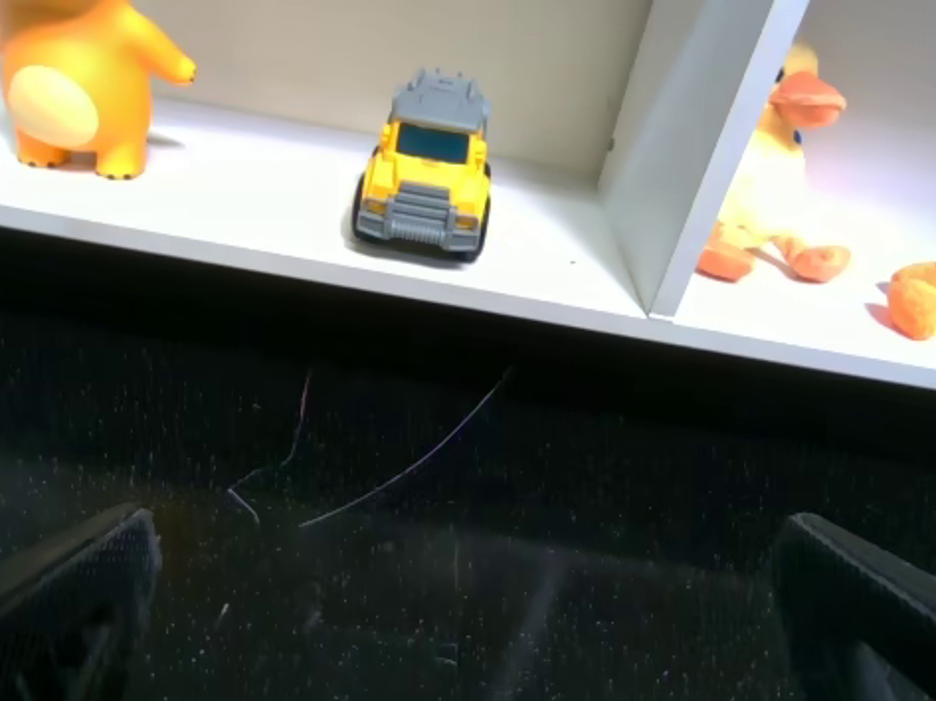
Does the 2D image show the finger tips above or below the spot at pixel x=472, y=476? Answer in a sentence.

In the 2D image, the finger tips are below the spot at pixel x=472, y=476.

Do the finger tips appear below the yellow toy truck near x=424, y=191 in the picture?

Yes.

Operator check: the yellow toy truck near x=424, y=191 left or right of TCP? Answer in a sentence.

Compared with the jaws, the yellow toy truck near x=424, y=191 is off to the left.

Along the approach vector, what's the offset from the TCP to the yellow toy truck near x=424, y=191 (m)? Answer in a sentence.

The gripper's remaining advance to be level with the yellow toy truck near x=424, y=191 is 0.21 metres.

